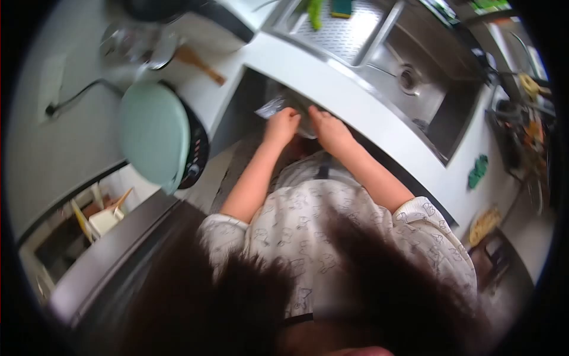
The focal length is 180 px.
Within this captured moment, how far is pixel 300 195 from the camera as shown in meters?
0.330

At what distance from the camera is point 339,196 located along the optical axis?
323 mm

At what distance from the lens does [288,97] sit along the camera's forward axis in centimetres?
48.7

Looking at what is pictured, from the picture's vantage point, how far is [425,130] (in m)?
0.511

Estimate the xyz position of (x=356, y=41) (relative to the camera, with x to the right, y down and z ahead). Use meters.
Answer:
(0.222, -0.380, 0.421)

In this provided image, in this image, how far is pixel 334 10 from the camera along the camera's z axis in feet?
1.264

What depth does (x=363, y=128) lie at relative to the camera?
424mm

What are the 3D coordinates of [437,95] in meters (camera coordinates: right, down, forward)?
(0.644, -0.297, 0.508)

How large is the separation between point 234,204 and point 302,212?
14.7 centimetres

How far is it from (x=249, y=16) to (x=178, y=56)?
0.778 feet

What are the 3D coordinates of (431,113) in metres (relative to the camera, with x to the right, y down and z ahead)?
(0.607, -0.221, 0.537)

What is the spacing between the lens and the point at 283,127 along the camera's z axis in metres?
0.405

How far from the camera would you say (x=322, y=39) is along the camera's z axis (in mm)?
438

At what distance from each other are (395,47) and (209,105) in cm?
68.1

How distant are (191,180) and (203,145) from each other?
4.71 inches

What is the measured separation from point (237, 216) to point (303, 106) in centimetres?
34.3

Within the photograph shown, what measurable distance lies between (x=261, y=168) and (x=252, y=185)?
42 millimetres

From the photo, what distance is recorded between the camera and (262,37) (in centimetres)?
37.6
